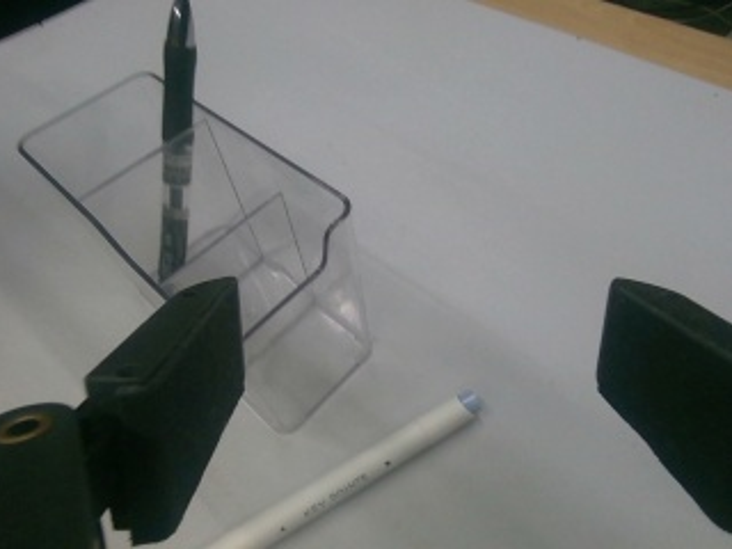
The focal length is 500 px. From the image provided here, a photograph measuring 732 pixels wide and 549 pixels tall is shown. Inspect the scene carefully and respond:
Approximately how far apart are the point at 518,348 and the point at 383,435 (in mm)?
76

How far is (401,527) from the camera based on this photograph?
196 millimetres

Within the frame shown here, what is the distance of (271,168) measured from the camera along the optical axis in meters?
0.18

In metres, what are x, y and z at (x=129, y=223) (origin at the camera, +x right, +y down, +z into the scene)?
(-0.094, -0.020, 0.196)

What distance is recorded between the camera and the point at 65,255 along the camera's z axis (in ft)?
0.95

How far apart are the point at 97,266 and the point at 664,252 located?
313mm

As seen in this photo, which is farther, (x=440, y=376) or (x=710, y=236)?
(x=710, y=236)

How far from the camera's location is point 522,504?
0.20m

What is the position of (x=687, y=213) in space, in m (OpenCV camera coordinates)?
(0.180, -0.034, 0.276)

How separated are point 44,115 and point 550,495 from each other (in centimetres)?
41.3

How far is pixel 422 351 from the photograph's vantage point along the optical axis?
0.24m

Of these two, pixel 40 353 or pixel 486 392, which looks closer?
pixel 486 392

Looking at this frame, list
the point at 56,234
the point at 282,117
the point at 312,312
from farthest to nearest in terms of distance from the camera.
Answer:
the point at 282,117 → the point at 56,234 → the point at 312,312

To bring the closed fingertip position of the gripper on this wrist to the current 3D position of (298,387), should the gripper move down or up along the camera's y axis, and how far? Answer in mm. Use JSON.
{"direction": "down", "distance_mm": 43}

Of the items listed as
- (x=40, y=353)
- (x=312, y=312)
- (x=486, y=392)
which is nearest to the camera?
(x=312, y=312)

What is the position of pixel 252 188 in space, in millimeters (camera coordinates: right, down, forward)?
(-47, -36, 207)

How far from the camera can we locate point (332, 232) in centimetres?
15.5

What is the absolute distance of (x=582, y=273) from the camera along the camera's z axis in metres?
0.26

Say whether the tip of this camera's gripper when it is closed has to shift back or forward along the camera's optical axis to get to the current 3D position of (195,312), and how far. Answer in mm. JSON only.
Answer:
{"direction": "back", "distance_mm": 31}

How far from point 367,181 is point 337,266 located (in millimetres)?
149

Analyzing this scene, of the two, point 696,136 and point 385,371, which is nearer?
point 385,371

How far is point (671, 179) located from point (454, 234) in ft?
0.45

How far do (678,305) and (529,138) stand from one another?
0.868ft

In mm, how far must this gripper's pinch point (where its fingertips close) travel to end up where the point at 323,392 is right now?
128

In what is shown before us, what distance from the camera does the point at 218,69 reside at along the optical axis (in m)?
0.39

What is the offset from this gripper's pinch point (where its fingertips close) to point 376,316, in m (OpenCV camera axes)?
(-0.004, 0.015, 0.140)

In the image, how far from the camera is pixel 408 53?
38.4cm
